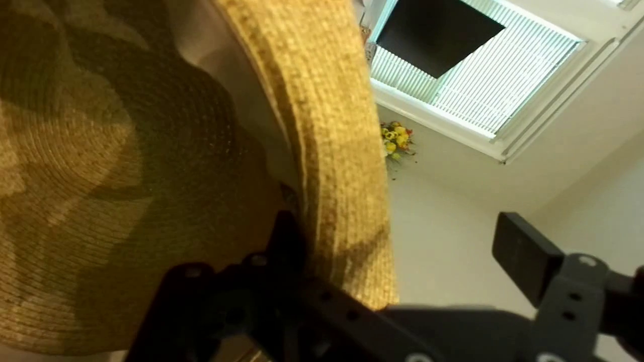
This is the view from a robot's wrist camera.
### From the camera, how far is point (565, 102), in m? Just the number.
1.555

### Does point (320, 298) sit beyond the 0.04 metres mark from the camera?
yes

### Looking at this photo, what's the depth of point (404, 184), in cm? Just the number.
203.6

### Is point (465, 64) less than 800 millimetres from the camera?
no

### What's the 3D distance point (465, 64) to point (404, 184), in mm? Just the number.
696

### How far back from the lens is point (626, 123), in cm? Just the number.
156.2

